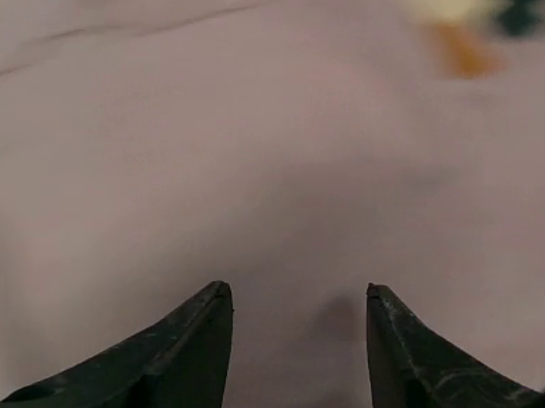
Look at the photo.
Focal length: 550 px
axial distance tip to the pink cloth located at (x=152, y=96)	6.1 centimeters
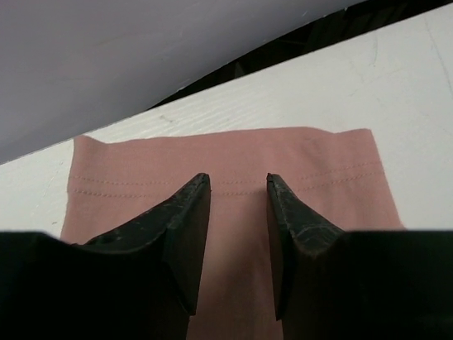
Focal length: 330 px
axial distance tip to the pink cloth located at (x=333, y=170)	1.9 centimeters
